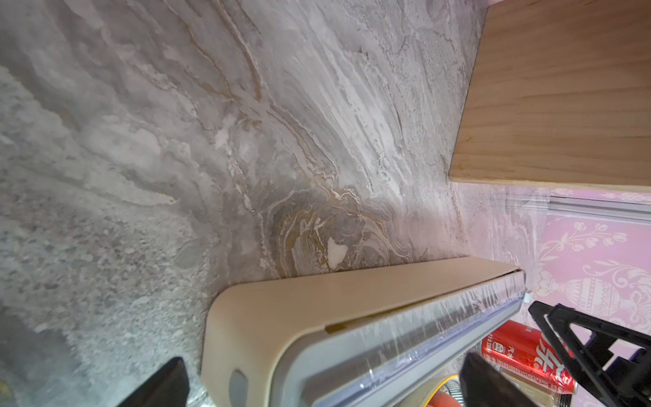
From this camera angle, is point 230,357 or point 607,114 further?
point 607,114

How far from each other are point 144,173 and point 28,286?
4.9 cm

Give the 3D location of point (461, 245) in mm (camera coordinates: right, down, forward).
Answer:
(168, 48, 344)

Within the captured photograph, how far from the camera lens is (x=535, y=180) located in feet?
0.80

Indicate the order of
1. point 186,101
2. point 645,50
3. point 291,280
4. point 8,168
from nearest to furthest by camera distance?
1. point 8,168
2. point 186,101
3. point 291,280
4. point 645,50

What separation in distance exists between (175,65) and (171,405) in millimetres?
115

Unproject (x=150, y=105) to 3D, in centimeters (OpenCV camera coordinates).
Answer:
(-6.8, -3.6, 11.0)

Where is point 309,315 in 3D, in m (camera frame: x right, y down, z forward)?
(-0.007, 0.044, 0.117)

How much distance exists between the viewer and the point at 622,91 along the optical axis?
8.69 inches

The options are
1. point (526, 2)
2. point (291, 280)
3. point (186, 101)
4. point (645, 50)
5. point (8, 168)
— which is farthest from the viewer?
point (526, 2)

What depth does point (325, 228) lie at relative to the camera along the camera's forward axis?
182 millimetres

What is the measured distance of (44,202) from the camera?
9.2cm

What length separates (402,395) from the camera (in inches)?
5.79

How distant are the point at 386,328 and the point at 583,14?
0.33m

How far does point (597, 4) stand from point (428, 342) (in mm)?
317

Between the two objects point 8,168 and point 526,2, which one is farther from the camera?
point 526,2

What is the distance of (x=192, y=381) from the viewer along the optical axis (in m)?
0.13

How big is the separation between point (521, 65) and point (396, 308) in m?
0.28

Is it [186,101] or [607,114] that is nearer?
[186,101]

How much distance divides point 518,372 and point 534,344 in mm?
45

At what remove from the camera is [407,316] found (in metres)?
0.14

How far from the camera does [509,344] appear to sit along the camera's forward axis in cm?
39.4

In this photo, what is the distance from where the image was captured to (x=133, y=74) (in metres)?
0.11
